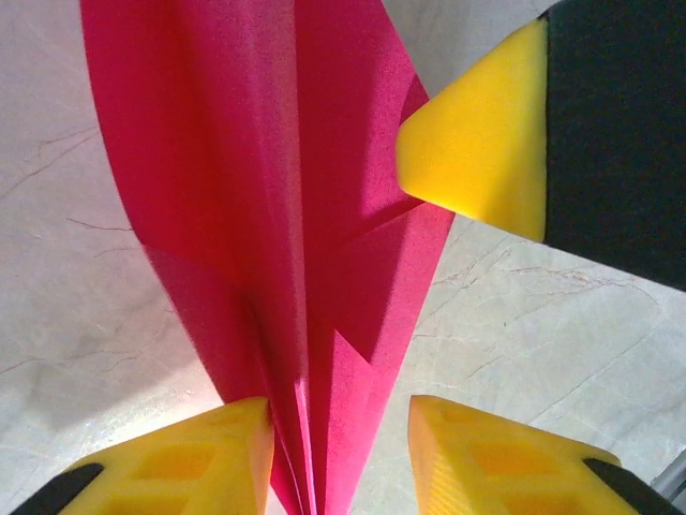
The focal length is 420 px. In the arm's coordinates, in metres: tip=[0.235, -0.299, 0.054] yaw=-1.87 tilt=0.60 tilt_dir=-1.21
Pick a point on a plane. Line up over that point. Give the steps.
Plane: pixel (268, 193)
Where the gripper would land: (304, 387)
Gap right in the image ~ -0.007 m
Gap up in the image ~ 0.050 m
Image right, in the arm's axes = (cos(yaw), sin(yaw)) = (cos(-1.87), sin(-1.87)) = (-0.295, -0.956)
Image up, in the arm's axes = (-sin(yaw), cos(yaw)) = (0.956, -0.295)
Move = gap right * image right + gap up * image up = -0.007 * (-0.295, -0.956) + 0.050 * (0.956, -0.295) = (0.050, -0.008) m
Goal = tip + move = (0.235, -0.299) + (0.050, -0.008) = (0.285, -0.307) m
Length of the move = sqrt(0.050**2 + (-0.008)**2) = 0.051 m
Lined up to begin with (within 0.02 m)? 0.051 >= 0.02, so no
